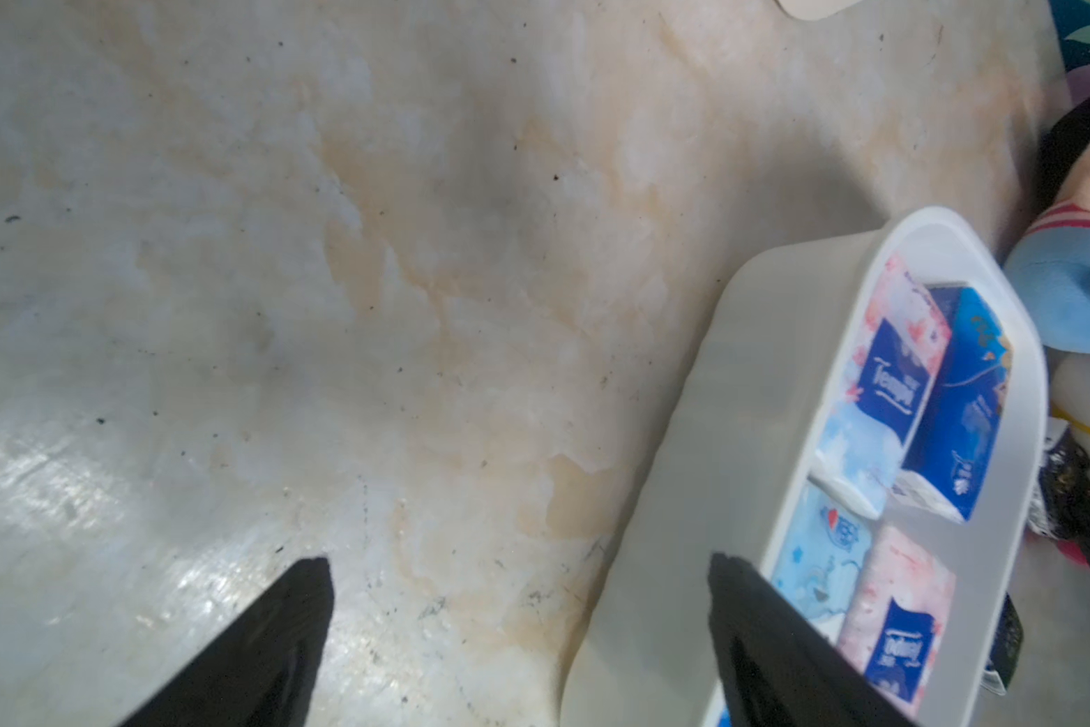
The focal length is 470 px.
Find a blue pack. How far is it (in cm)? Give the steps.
Location: (938, 481)
Opposite edges: (935, 512), (977, 293)
Size in the image = sqrt((977 - 935)**2 + (512 - 293)**2) = 223 px
True size ~ 8.0 cm
Depth = focal length * true size / size in the image = 470 * 8.0 / 223 = 16.9 cm
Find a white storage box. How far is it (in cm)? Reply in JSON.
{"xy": [747, 420], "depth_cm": 15.5}
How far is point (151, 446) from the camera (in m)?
0.12
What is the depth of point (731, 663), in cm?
9.0
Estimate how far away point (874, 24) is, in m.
0.24
